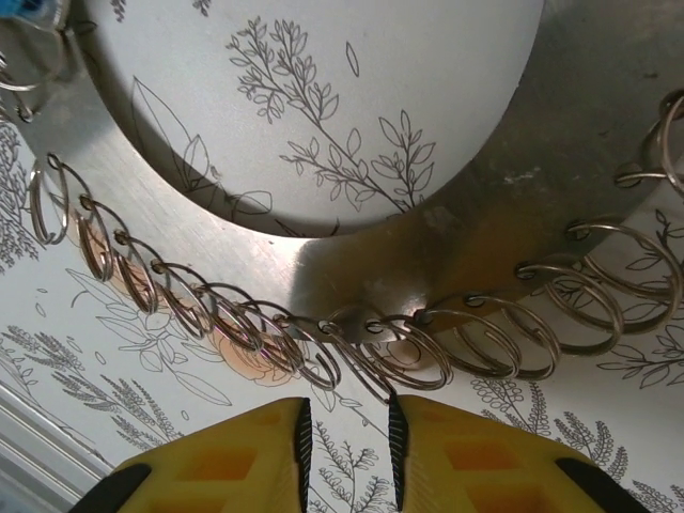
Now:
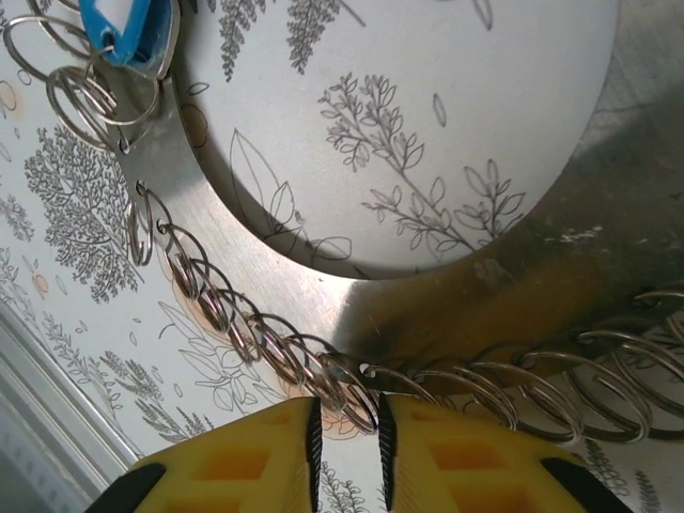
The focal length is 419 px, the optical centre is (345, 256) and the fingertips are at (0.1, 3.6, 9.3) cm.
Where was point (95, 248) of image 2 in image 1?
out of view
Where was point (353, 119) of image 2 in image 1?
[264, 67]
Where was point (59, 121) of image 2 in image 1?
out of view
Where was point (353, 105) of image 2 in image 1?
[263, 52]
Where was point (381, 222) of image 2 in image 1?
[300, 175]
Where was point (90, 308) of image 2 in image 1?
out of view
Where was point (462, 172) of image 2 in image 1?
[377, 123]
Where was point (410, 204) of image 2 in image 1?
[328, 156]
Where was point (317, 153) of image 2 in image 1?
[229, 104]
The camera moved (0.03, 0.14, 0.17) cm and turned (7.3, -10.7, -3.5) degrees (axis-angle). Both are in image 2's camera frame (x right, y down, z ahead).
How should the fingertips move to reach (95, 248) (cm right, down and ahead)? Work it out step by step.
In image 1: out of view, so can't triangulate
Depth ≈ 14.1 cm
Right of the camera = (x - centre x) × depth / focal length = (95 - 345) × 14.1 / 419 = -8.4 cm
Down from the camera = (y - centre y) × depth / focal length = (248 - 256) × 14.1 / 419 = -0.3 cm
From the fingertips = (right, down, depth) - fingertips = (-8.4, -0.3, 14.1) - (0.1, 3.6, 9.3) = (-8.5, -3.9, 4.8) cm
Between the fingers? no
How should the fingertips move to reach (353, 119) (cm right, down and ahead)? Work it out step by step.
In image 1: (264, 67)
Lens distortion: small
Without the rotation = (264, 67) rotated by (-7.3, 10.7, 3.5) degrees = (355, 129)
Disparity in y = 129 - 119 = 10 px
Pixels from centre = 129 - 256 = -127 px
Depth = (focal length × move down - pixels from centre × move ahead) / disparity = (419 × 0.14 - (-127) × 0.17) / 10 = (58.66 - (-21.59)) / 10 = 80.25 / 10 = 8.0 cm
Right of the camera = (x - centre x) × depth / focal length = (353 - 345) × 8.0 / 419 = 0.2 cm
Down from the camera = (y - centre y) × depth / focal length = (119 - 256) × 8.0 / 419 = -2.6 cm
From the fingertips = (right, down, depth) - fingertips = (0.2, -2.6, 8.0) - (0.1, 3.6, 9.3) = (0.1, -6.2, -1.3) cm
Between the fingers? no
